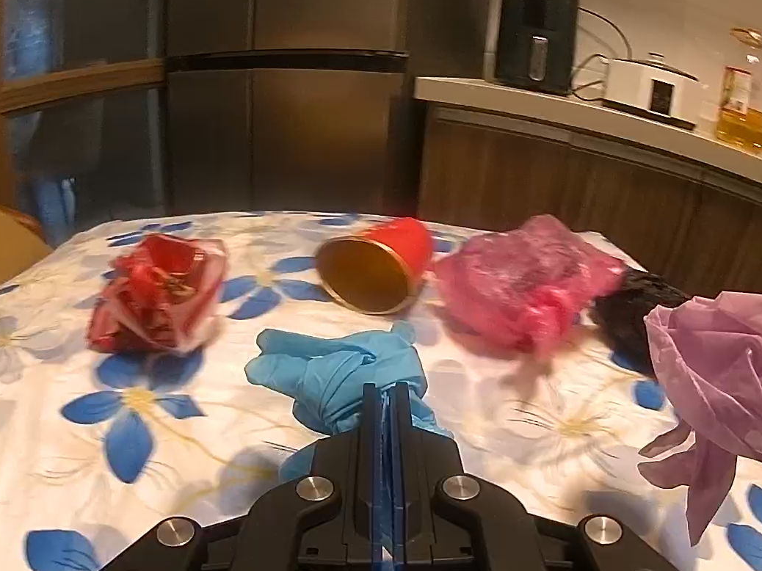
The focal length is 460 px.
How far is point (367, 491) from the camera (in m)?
0.08
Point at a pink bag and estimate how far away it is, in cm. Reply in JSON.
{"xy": [520, 288], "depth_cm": 29.2}
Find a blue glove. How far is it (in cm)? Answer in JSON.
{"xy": [321, 373], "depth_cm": 13.6}
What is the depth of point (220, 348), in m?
0.28
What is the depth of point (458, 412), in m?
0.26
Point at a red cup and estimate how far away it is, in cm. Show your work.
Location: (374, 271)
Edge pixels: (366, 230), (393, 312)
Size in the image = sqrt((393 - 366)^2 + (312 - 230)^2) = 86 px
Actual size: about 6.3 cm
Distance from the camera = focal length * actual size / size in the image = 460 * 6.3 / 86 = 33.7 cm
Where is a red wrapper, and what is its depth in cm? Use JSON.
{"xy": [158, 304], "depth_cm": 22.1}
